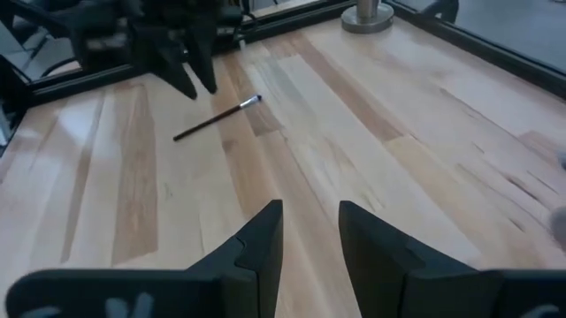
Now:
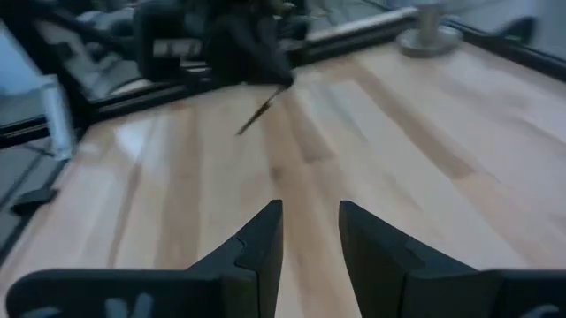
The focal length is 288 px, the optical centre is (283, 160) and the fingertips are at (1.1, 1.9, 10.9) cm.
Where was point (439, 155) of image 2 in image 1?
[374, 121]
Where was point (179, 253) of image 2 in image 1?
[138, 233]
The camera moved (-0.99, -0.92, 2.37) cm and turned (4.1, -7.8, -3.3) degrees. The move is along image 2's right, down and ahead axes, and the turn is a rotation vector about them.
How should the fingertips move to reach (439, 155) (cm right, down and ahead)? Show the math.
Match in image 1: (374, 121)
Lens distortion: small
With the camera's turn undone = (374, 121) rotated by (-4.1, 7.8, 3.3) degrees = (420, 147)
Disparity in x = 420 - 439 = -19 px
Pixels from centre = 420 - 283 = 137 px
Depth = (focal length × move right - pixels from centre × move ahead) / disparity = (288 × (-0.99) - 137 × 2.37) / (-19) = (-285.12 - 324.69) / (-19) = -609.81 / (-19) = 32.1 cm
Right of the camera = (x - centre x) × depth / focal length = (439 - 283) × 32.1 / 288 = 17.4 cm
Down from the camera = (y - centre y) × depth / focal length = (155 - 160) × 32.1 / 288 = -0.6 cm
Offset = (right, down, depth) - fingertips = (17.4, -0.6, 32.1) - (1.1, 1.9, 10.9) = (16.3, -2.5, 21.2) cm
Between the fingers? no
